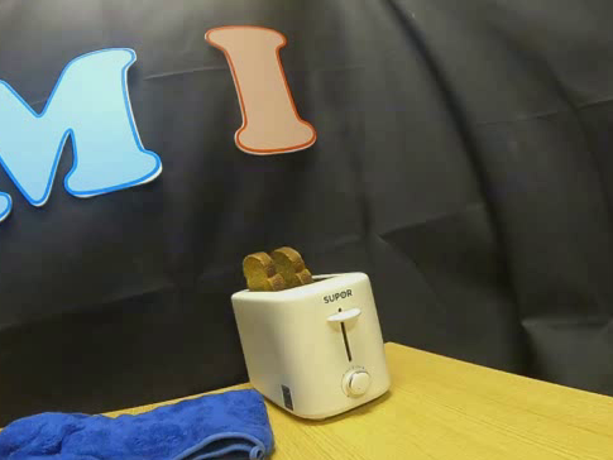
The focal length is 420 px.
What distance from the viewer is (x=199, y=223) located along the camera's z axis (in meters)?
0.629

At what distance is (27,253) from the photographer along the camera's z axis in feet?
1.669

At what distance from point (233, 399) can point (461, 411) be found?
0.265 meters

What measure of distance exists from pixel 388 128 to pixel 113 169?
51.6cm

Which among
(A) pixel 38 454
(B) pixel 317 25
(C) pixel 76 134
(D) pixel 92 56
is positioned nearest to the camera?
(A) pixel 38 454

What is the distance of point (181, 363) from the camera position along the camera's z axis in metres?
0.575

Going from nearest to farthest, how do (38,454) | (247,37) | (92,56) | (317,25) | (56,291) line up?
1. (38,454)
2. (56,291)
3. (92,56)
4. (247,37)
5. (317,25)

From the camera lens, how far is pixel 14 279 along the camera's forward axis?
0.493m

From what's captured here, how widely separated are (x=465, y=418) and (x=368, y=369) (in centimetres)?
12.8

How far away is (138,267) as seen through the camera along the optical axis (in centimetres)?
57.6

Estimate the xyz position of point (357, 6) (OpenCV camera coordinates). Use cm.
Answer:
(14.9, -60.5, 82.3)

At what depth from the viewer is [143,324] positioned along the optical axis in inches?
22.16

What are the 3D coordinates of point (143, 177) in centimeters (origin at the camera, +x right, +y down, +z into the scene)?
(-25.5, -10.2, 60.3)

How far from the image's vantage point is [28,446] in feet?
1.014

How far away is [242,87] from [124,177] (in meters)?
0.301

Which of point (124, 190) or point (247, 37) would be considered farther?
point (247, 37)

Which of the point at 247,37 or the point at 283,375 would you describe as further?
the point at 247,37

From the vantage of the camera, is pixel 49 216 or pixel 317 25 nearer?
pixel 49 216

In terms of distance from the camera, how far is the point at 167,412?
1.380 ft

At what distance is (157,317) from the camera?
1.882ft

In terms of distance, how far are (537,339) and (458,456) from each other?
0.382 m

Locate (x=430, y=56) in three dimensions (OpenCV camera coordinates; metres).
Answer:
(0.256, -0.391, 0.704)

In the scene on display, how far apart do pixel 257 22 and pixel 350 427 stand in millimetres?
872
